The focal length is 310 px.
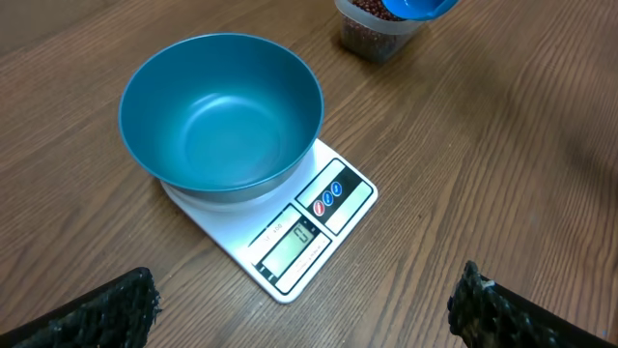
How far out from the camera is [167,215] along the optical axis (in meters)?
0.316

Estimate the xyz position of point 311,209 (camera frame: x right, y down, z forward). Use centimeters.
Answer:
(0.1, 3.4, 31.1)

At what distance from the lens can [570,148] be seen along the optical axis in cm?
40.5

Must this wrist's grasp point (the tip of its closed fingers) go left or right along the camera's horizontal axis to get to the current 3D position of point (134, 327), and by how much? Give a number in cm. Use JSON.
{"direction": "left", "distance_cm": 4.7}

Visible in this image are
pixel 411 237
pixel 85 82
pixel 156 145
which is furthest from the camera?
pixel 85 82

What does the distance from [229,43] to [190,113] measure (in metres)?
0.082

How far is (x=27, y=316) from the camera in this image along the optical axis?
0.864 feet

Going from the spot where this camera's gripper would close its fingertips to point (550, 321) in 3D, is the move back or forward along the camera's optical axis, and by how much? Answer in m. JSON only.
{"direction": "back", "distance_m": 0.031}

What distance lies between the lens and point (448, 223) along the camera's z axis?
338mm

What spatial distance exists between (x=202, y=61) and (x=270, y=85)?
0.234ft

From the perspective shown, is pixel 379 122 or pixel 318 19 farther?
pixel 318 19

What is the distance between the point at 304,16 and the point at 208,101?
0.811ft

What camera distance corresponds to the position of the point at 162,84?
293 millimetres

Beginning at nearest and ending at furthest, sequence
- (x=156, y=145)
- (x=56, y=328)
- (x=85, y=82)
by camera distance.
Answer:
(x=56, y=328) → (x=156, y=145) → (x=85, y=82)

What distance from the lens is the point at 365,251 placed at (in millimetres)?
315

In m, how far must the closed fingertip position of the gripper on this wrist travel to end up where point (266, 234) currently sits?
0.204

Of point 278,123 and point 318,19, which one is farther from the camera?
point 318,19

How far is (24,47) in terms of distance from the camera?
0.408m

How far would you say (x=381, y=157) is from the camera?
0.371 m

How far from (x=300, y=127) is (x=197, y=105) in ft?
0.371

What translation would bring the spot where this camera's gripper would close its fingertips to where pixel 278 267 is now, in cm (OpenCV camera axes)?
(-2.8, 5.0, 18.8)

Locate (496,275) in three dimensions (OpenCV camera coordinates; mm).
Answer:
(189, 101, 315)

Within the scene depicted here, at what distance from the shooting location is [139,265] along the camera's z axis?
0.953ft

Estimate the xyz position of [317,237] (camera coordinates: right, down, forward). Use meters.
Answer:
(0.006, 0.060, 0.301)

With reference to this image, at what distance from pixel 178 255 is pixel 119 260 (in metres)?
0.053

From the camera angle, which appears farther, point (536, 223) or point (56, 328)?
point (536, 223)

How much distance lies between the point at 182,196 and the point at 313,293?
5.92 inches
